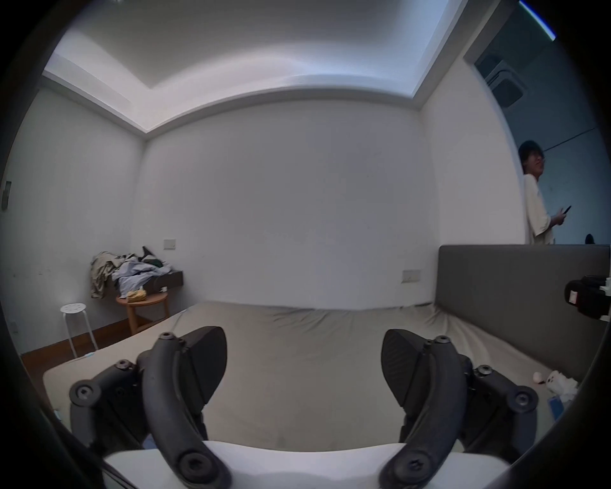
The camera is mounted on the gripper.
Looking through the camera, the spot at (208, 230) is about 1.42 m away.
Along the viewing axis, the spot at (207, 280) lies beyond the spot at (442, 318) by 0.47 m.
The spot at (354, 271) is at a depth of 1.33 m.
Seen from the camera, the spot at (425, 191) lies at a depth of 1.28 m.
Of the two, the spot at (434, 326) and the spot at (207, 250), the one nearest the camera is the spot at (434, 326).
